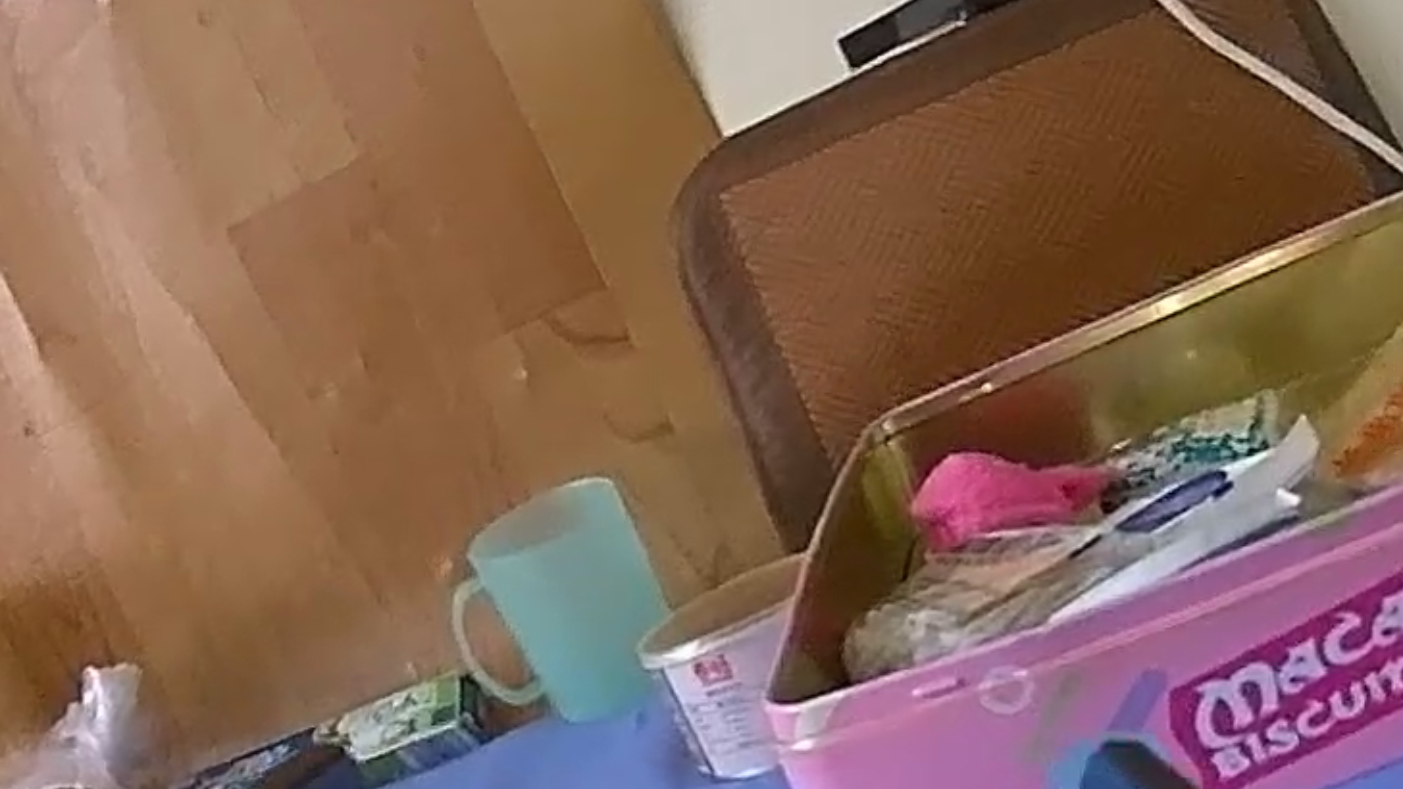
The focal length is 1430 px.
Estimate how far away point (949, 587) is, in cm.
45.4
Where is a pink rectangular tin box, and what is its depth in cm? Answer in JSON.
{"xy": [1336, 647], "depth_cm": 32.2}
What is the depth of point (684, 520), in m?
0.80
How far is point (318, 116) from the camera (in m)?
0.78
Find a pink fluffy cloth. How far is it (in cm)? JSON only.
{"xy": [972, 489], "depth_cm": 52.9}
